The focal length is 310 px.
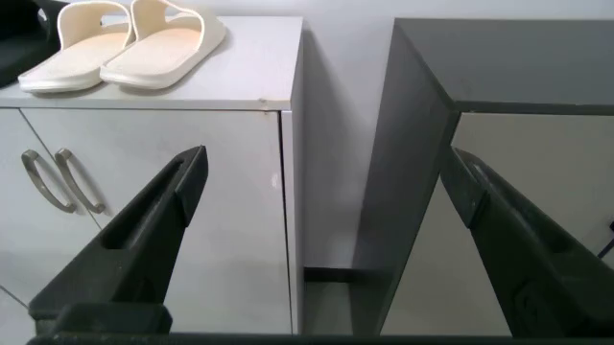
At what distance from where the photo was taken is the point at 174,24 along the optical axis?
1.649 feet

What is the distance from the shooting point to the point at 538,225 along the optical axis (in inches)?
3.30

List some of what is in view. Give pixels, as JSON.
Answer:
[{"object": "dark cabinet", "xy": [537, 57]}]
